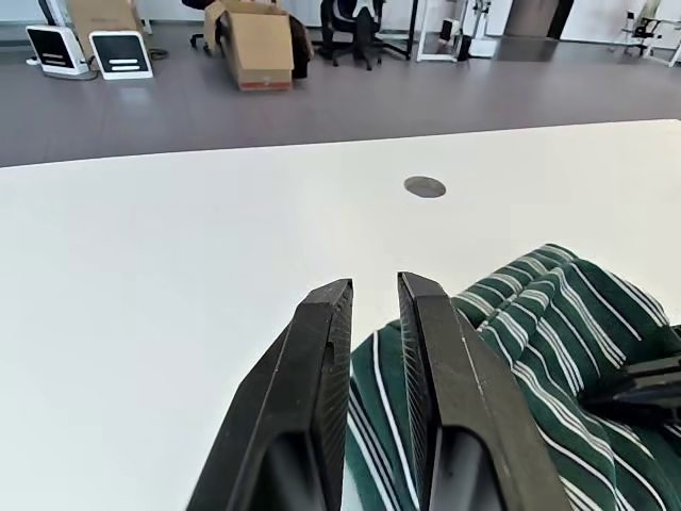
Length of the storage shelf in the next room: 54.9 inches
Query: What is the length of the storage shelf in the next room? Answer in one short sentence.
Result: The storage shelf in the next room is 54.9 inches long.
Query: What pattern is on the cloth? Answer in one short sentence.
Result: The cloth has white stripes on dark green.
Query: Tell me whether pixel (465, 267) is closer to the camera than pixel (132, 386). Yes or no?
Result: no
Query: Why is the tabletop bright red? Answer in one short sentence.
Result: The tabletop is white, not bright red.
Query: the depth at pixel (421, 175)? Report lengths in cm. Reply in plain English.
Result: That's 42.8 cm.
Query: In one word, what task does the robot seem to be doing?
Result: Folding
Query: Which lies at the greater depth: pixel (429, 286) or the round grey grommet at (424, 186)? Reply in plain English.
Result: Probably the round grey grommet at (424, 186).
